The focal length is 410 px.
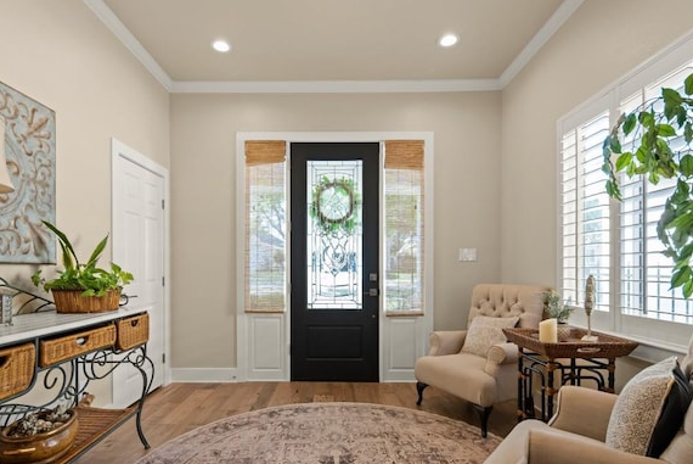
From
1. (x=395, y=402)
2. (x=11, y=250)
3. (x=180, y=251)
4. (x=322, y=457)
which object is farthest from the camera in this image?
(x=180, y=251)

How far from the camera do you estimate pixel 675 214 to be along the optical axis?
1.21 meters

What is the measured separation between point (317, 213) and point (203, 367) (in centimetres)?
190

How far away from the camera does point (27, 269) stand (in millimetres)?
2157

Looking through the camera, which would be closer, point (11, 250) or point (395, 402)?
point (11, 250)

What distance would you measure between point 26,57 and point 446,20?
273 cm

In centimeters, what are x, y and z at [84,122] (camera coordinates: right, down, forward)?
(-177, -74, 269)

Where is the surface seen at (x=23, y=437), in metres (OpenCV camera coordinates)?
(-1.38, 0.88, 1.69)

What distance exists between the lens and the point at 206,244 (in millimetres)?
4035

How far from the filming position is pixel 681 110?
1269 mm

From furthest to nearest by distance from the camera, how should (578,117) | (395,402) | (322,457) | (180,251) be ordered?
(180,251) > (395,402) > (578,117) > (322,457)

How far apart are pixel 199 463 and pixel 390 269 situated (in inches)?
92.6

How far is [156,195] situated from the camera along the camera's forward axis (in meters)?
3.75

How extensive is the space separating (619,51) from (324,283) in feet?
9.52

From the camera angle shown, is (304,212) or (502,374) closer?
(502,374)

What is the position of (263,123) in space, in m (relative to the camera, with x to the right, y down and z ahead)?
(-0.85, -1.09, 4.09)

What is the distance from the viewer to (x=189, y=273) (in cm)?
401

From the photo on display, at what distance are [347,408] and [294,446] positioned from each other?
747mm

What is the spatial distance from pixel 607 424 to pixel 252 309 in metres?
3.08

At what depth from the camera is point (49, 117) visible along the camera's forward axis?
92.3 inches

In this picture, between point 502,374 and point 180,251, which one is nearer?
point 502,374

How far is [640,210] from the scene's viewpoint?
2.19 meters

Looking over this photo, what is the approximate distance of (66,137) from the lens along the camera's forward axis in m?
2.51
